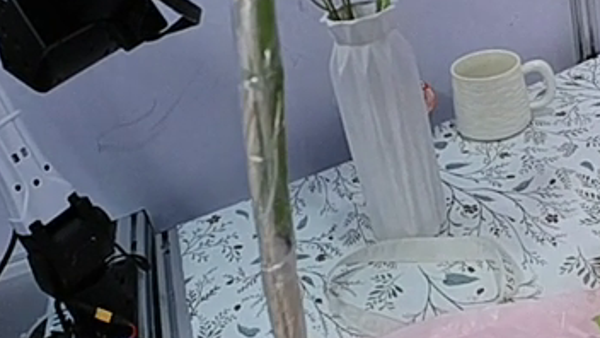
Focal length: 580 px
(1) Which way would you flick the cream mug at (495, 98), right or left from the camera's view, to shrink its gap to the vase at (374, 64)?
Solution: Left.
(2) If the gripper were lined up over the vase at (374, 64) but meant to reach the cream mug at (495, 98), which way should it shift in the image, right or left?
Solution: Right.
